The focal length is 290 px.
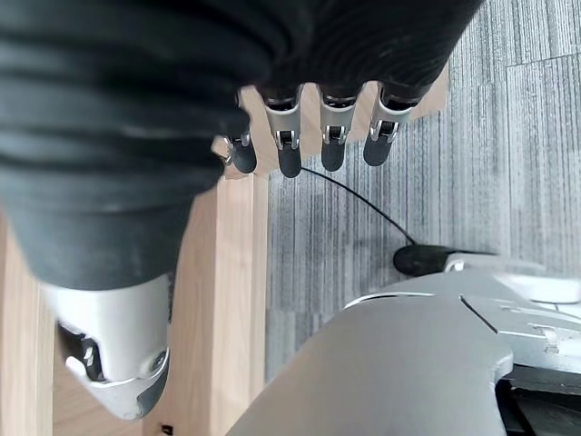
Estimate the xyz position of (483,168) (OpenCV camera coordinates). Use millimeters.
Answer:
(392, -119, 537)

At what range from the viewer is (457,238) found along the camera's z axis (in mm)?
548

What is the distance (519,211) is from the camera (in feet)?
1.668

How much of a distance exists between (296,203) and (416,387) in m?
0.632

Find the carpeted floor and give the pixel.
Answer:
(381,236)

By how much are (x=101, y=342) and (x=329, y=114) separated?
13.2 centimetres

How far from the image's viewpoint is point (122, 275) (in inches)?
2.43

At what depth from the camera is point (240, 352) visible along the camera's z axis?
67.3 cm

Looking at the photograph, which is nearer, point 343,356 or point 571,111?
point 343,356

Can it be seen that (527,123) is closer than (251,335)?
Yes

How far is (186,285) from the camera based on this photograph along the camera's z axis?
750 mm

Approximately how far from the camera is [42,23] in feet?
0.118

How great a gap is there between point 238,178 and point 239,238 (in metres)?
0.148

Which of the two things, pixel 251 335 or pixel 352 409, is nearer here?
pixel 352 409

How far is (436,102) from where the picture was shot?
505mm

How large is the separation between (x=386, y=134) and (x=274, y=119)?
0.206ft

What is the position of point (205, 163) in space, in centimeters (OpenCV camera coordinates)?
(-1.5, -1.4, 6.1)

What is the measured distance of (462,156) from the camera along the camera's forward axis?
55.3 centimetres
